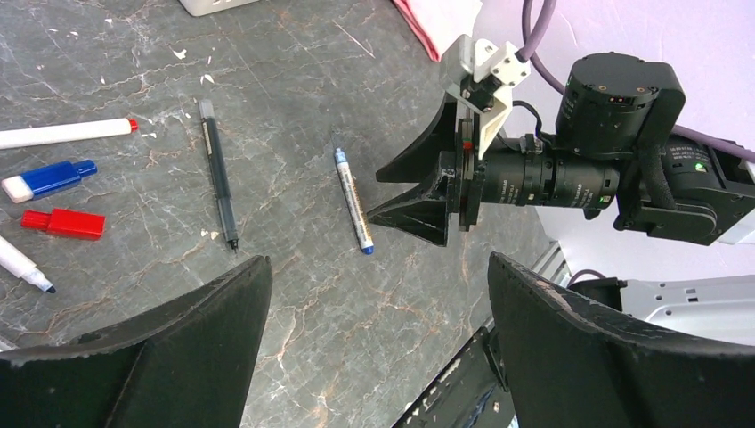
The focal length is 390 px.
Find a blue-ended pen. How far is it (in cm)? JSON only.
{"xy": [342, 164], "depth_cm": 38.4}
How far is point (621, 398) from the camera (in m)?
0.066
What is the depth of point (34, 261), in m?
0.199
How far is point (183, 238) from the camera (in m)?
0.257
